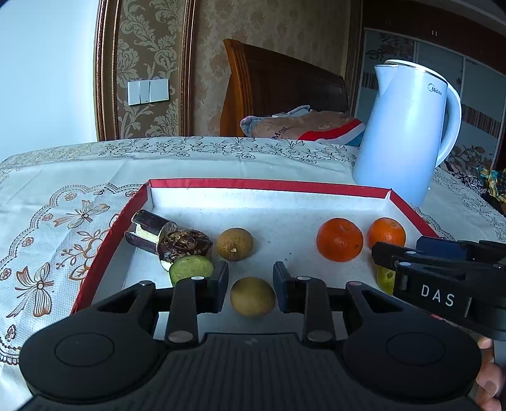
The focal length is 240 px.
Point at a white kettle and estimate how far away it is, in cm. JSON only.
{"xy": [403, 146], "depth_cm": 29.9}
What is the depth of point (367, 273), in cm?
19.6
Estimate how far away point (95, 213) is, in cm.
23.9
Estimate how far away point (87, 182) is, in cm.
30.5
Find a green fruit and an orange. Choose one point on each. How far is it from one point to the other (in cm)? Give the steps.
Green fruit: pixel (185, 267), depth ~ 14.3 cm
Orange: pixel (340, 240), depth ~ 19.5 cm
Offset in the image plane ~ 12.0 cm
Depth offset = 19.5 - 14.3 = 5.2 cm
Total distance = sqrt(offset in the image plane**2 + depth offset**2) = sqrt(12.0**2 + 5.2**2) = 13.1 cm
